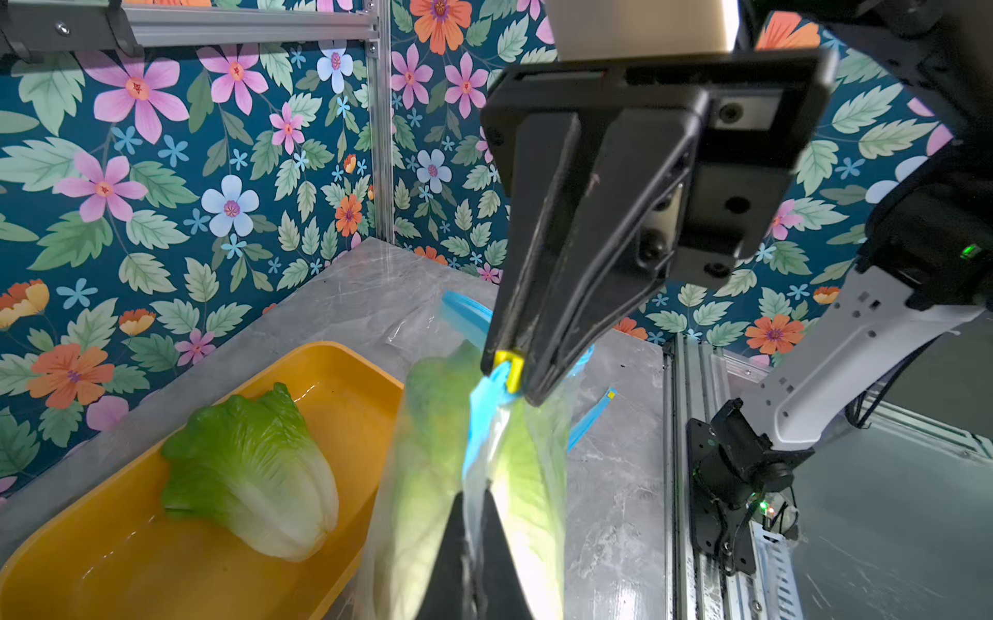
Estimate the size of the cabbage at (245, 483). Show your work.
Actual size: about 16.9 cm
Edge pixels: (204, 408), (286, 559)
Size in pixels = sqrt((286 - 204)^2 + (559 - 408)^2) = 172 px
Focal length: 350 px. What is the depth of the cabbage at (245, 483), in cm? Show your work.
Depth = focal length * actual size / size in pixels = 350 * 16.9 / 172 = 34.4 cm
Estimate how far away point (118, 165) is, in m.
0.387
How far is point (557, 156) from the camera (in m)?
0.102
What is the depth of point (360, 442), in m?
0.477
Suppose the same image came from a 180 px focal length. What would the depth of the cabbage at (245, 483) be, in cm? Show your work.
Depth = focal length * actual size / size in pixels = 180 * 16.9 / 172 = 17.7 cm
